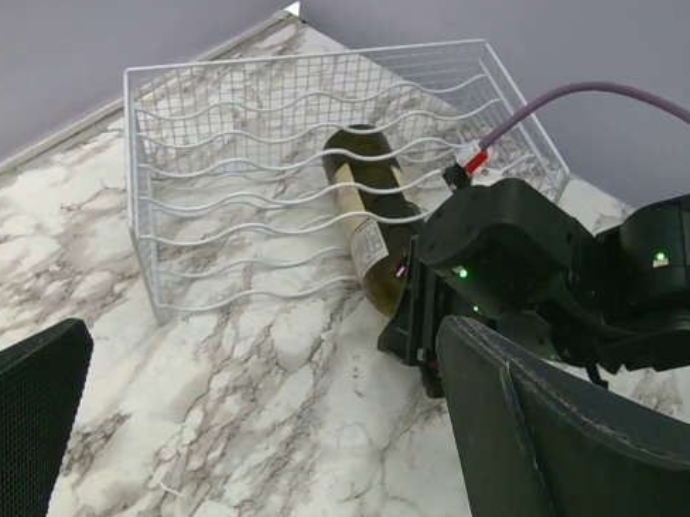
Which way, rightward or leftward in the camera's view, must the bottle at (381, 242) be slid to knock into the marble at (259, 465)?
leftward

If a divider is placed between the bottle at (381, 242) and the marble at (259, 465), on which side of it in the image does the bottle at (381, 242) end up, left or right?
right

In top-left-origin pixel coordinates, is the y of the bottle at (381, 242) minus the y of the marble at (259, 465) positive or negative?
negative

